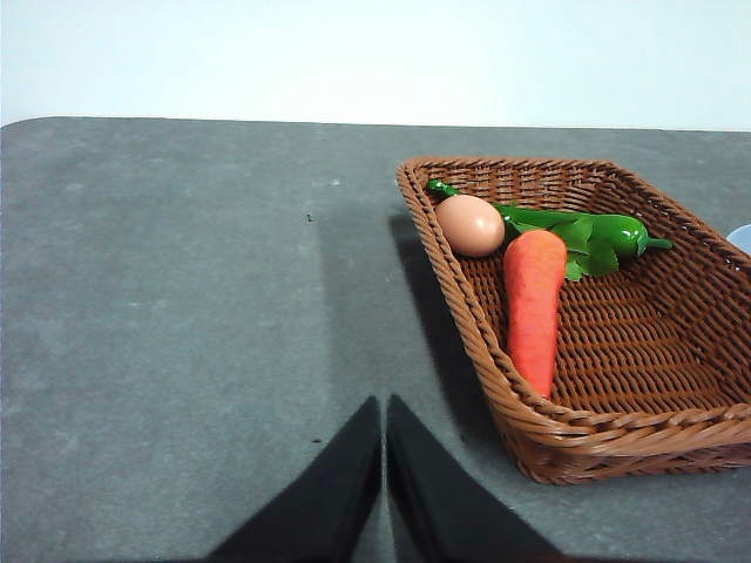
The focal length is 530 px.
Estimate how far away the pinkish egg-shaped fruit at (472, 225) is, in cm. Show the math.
Real size ≈ 5.1 cm
Edge pixels: (457, 195), (487, 255)
Size in the image = √((487 - 457)² + (255 - 195)²) = 67 px
Distance from the camera = focal length × real size / size in the image = 530 × 5.1 / 67 = 40.3 cm
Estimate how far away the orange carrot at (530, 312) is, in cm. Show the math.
Real size ≈ 2.8 cm
Edge pixels: (508, 310), (557, 315)
Size in the image = √((557 - 508)² + (315 - 310)²) = 49 px
Distance from the camera = focal length × real size / size in the image = 530 × 2.8 / 49 = 30.3 cm
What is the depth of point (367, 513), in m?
0.101
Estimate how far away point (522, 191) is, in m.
0.461
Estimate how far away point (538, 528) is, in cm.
23.8
